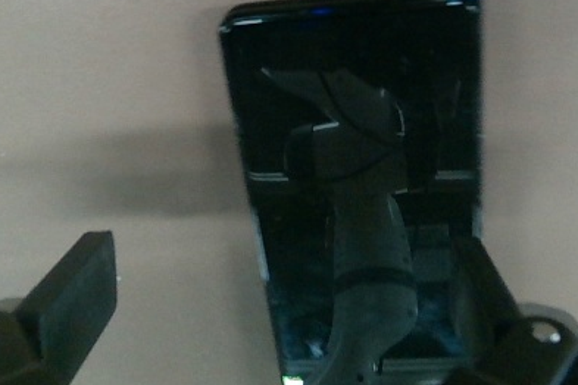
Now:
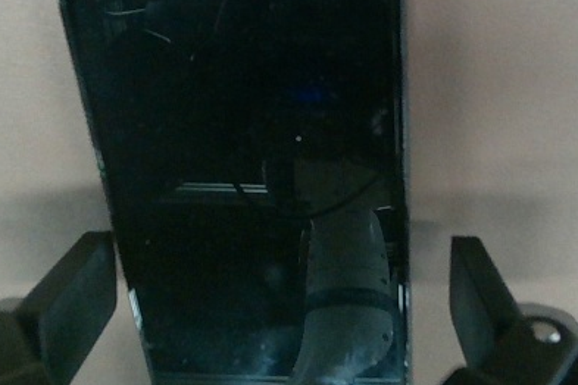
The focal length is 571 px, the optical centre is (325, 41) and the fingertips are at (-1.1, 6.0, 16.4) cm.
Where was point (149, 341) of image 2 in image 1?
[274, 298]
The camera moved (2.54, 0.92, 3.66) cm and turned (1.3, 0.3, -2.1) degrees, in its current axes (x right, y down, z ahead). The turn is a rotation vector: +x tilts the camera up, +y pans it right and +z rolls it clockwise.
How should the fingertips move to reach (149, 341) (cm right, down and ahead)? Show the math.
In image 1: (274, 298)
Lens distortion: small
With the camera's turn undone = (274, 298) rotated by (-1.3, -0.3, 2.1) degrees = (261, 312)
Parallax in x = 261 - 149 = 112 px
Pixels from centre = 261 - 325 = -64 px
Depth = (focal length · move right - pixels from centre · move ahead) / parallax = (571 · 2.54 - (-64) · 3.66) / 112 = (1450.34 - (-234.24)) / 112 = 1684.58 / 112 = 15.0 cm
Right of the camera = (x - centre x) · depth / focal length = (149 - 325) · 15.0 / 571 = -4.6 cm
Down from the camera = (y - centre y) · depth / focal length = (341 - 41) · 15.0 / 571 = 7.9 cm
From the fingertips = (right, down, depth) - fingertips = (-4.6, 7.9, 15.0) - (-1.1, 6.0, 16.4) = (-3.5, 1.9, -1.4) cm
Between the fingers? maybe
